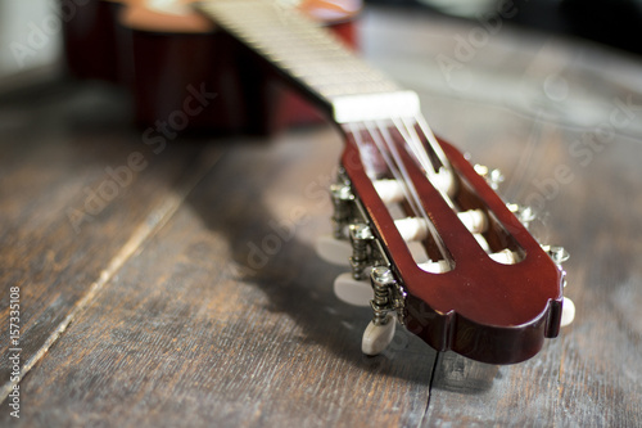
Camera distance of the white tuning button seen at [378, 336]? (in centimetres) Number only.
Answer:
47.9
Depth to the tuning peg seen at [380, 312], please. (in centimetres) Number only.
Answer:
47.2
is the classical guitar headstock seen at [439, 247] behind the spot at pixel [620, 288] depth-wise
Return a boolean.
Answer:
false
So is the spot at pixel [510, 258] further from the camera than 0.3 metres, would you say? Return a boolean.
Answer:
true
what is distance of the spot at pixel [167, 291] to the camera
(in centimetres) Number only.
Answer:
53.7
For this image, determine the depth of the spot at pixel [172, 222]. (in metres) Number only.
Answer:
0.607
